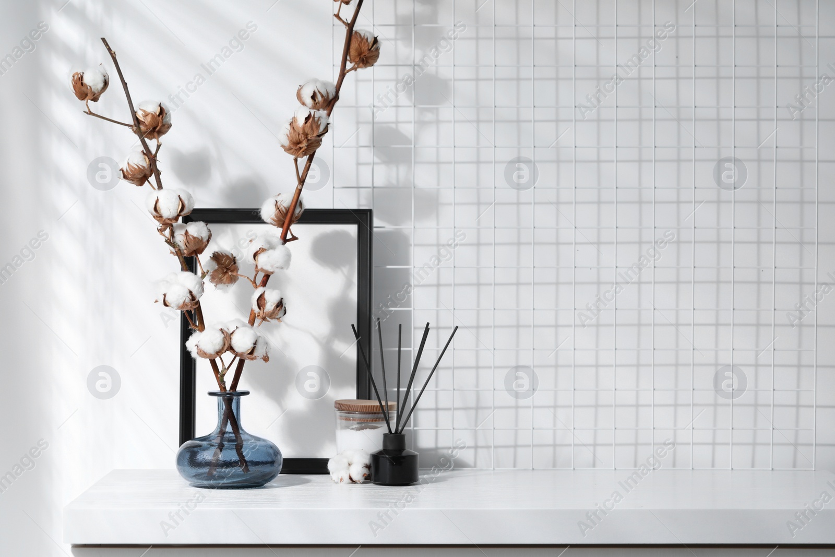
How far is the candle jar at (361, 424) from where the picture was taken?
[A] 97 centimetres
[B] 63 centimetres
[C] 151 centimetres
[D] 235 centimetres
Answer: [C] 151 centimetres
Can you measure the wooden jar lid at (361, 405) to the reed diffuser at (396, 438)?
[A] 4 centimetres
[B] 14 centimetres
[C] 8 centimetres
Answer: [C] 8 centimetres
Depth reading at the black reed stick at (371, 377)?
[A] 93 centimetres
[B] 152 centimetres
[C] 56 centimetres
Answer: [B] 152 centimetres
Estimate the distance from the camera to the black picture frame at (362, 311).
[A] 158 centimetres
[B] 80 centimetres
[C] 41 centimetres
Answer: [A] 158 centimetres
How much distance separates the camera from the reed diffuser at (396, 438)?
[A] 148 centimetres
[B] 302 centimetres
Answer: [A] 148 centimetres
